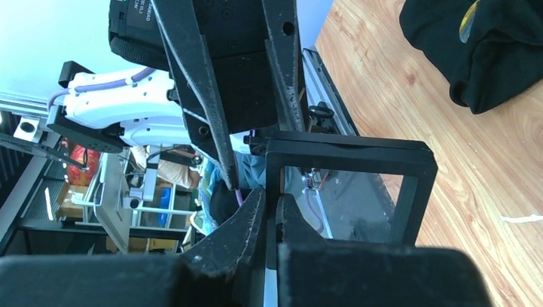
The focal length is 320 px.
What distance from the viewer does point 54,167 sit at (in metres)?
4.350

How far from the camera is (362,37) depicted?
20.60 inches

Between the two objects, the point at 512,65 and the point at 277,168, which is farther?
the point at 512,65

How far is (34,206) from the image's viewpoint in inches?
161.82

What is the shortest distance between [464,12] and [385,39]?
152 millimetres

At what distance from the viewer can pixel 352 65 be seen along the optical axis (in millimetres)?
541

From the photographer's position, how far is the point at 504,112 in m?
0.271

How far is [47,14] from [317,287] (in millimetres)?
807

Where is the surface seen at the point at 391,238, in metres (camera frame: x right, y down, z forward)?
(0.056, 0.040, 0.148)

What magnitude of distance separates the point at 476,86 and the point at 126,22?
0.286 meters

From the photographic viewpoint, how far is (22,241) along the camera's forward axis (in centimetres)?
401.0

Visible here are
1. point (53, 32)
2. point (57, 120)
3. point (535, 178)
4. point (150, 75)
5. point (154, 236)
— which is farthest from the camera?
point (154, 236)

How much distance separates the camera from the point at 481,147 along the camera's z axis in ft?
0.939

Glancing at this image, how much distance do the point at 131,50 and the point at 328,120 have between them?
0.374 metres

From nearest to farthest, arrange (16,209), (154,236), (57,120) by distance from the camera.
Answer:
(57,120) → (16,209) → (154,236)

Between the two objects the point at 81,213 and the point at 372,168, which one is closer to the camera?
the point at 372,168

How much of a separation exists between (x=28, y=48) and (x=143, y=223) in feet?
13.509

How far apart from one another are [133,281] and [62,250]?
5047mm

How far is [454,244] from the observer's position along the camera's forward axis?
29.7cm

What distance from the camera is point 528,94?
25.4 cm

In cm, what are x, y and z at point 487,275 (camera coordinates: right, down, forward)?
(18.3, 10.3, 26.2)

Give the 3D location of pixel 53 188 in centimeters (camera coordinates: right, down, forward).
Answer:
(-280.2, 45.2, 425.4)
